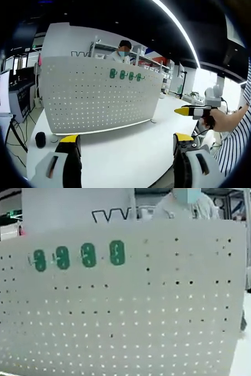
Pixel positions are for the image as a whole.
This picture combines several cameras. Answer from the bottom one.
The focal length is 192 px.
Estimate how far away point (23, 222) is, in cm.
260.5
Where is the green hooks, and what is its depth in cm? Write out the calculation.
Position in the image: (90, 255)
Endpoints: (88, 243), (88, 267)
Size in pixels = 267 - 243 = 24 px
Actual size ~ 4.3 cm
Depth = focal length * actual size / size in pixels = 192 * 4.3 / 24 = 34.4 cm
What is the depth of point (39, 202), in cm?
253.1
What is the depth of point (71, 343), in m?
0.400
